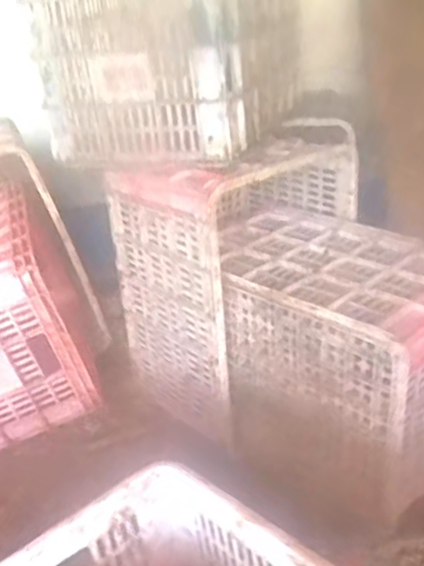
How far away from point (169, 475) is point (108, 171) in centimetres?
56.8

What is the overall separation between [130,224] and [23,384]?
0.36 m

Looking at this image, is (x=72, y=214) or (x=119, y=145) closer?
(x=119, y=145)

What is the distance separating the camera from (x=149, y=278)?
3.681 feet

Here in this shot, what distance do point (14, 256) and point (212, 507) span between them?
602mm

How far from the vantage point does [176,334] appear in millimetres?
1119

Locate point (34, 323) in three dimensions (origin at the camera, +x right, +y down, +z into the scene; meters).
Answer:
(-0.315, 0.072, 1.078)

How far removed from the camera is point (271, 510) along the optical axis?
113.7 cm

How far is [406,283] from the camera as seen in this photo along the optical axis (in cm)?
91.5

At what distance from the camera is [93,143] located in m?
1.06

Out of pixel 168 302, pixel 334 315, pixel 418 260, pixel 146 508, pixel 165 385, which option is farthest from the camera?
pixel 165 385

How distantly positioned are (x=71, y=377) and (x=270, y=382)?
39.9cm

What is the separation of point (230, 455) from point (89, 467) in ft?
0.91

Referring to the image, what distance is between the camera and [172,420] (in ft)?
4.09

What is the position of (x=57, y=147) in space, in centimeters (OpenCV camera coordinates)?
(-27.9, -24.4, 110.4)

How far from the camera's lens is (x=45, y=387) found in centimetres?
114.9

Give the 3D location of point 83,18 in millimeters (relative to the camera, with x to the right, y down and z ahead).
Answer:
(-198, -406, 946)

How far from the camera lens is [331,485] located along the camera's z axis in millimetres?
995

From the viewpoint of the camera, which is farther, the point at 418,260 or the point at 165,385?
the point at 165,385

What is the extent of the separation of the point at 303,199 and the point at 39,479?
0.76 meters

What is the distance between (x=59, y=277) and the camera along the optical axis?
1.64 meters

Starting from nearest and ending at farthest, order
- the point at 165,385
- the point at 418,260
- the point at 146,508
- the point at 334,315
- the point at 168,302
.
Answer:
the point at 146,508, the point at 334,315, the point at 418,260, the point at 168,302, the point at 165,385
